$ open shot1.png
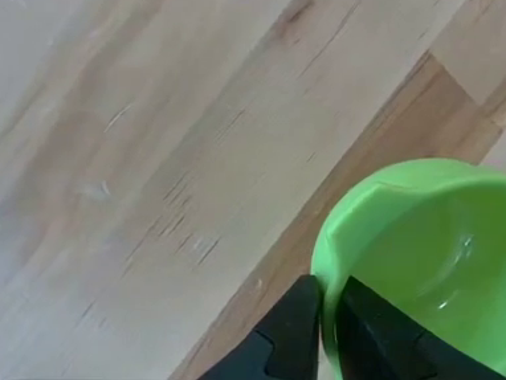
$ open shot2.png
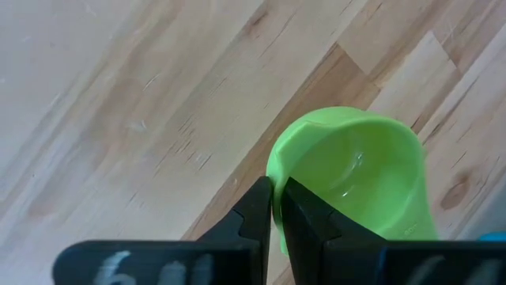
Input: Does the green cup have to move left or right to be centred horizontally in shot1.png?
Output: Left.
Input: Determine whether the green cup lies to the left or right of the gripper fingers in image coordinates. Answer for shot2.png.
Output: Right.
